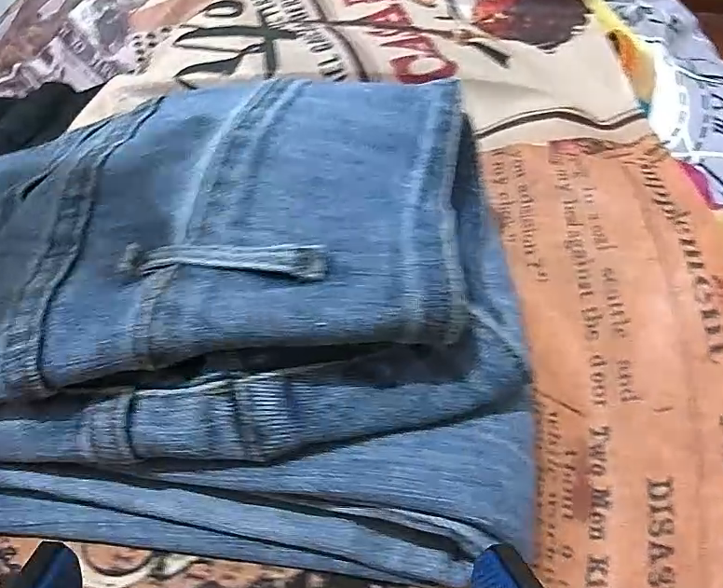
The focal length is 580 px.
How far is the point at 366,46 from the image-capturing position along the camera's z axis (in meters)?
0.328

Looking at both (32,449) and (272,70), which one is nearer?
(32,449)

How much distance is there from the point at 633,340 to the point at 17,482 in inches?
8.50

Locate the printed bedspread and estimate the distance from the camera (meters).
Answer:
[663, 348], 0.201 meters

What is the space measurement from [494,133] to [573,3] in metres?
0.177

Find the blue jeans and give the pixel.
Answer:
[197,310]

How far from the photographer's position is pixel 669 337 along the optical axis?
0.660 feet

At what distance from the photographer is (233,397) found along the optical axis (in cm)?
12.4

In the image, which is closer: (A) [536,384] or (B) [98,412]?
(B) [98,412]

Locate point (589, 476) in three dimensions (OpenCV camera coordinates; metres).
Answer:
(0.083, 0.061, 0.187)

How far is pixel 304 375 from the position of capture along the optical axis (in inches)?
5.08

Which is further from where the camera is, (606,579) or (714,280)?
(714,280)

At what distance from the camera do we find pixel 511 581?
9.0cm

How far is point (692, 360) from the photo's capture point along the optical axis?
19.1 cm

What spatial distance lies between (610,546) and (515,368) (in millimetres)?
82

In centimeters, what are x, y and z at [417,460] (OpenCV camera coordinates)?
(1.3, 3.8, 12.8)

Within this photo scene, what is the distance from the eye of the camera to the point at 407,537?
0.129 meters

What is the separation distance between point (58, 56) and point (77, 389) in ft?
2.099

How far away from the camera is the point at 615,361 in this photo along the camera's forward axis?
210 mm
